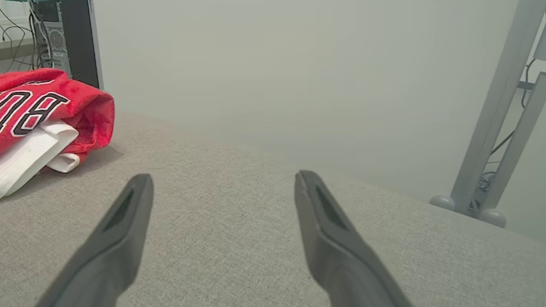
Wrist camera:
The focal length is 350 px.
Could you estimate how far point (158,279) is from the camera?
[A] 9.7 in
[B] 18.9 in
A

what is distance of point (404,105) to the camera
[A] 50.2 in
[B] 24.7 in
B

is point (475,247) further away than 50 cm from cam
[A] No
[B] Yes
A

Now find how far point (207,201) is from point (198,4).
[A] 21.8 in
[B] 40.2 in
A

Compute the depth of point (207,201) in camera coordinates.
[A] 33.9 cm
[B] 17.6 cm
A

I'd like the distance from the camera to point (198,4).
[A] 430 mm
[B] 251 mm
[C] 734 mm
C

